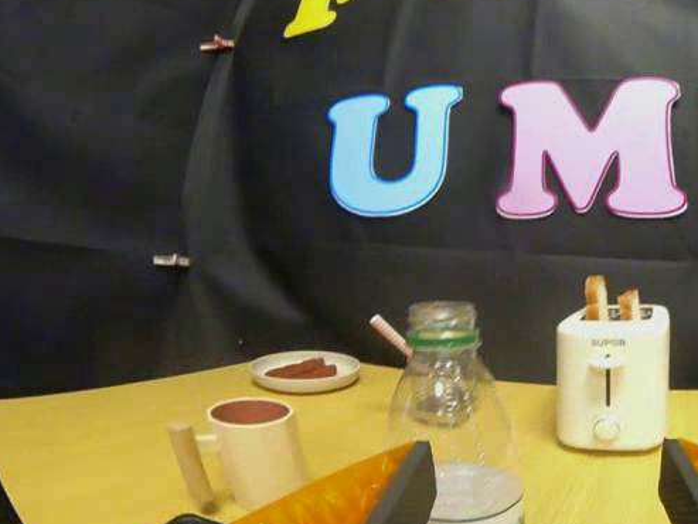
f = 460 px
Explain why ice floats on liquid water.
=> Ice floats because it is less dense than liquid water.
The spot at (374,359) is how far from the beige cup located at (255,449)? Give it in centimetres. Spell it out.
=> Sixty-seven centimetres
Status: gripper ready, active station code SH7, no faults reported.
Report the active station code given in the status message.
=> SH7
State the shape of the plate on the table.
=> Round
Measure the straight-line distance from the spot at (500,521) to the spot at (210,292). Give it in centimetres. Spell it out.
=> One hundred twenty-five centimetres
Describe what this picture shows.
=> A yellow wooden table holds a mug, a plate of reddish-brown food, a clear bottle and a white toaster with bread, in front of a black cloth backdrop with colourful letters.
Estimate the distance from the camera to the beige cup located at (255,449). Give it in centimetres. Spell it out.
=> Thirty-four centimetres
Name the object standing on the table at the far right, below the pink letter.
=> A white toaster
